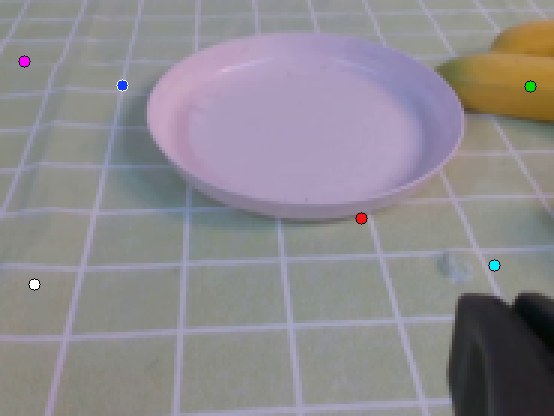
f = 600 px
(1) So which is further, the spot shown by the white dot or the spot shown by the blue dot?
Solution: The spot shown by the blue dot
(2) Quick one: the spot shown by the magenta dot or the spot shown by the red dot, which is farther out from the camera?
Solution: The spot shown by the magenta dot
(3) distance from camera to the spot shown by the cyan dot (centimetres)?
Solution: 30.4 centimeters
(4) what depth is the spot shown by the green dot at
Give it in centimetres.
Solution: 38.5 centimeters
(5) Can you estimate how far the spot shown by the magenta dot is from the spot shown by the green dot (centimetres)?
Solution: 36.5 centimeters
